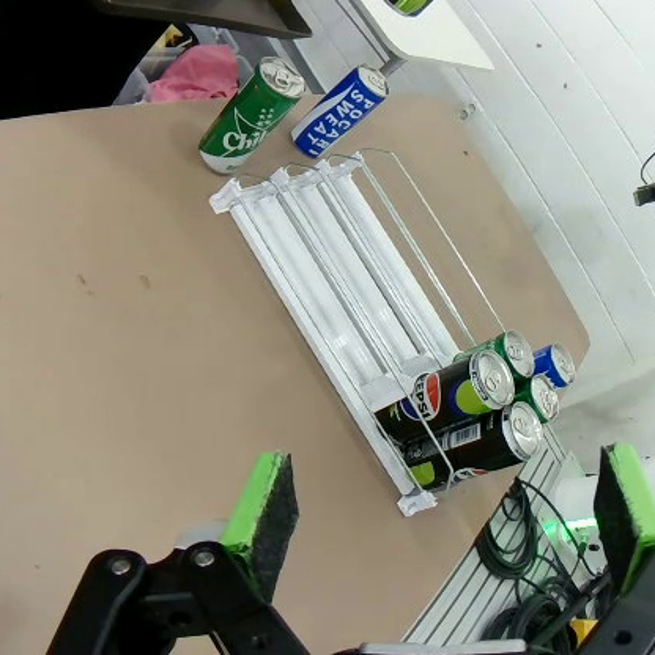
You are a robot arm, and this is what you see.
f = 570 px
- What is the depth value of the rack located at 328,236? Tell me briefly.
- 64.6 centimeters.
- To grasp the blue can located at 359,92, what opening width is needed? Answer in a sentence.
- That'd be about 4.9 centimeters.
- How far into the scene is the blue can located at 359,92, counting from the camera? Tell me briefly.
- Roughly 62.7 centimeters from the viewpoint.
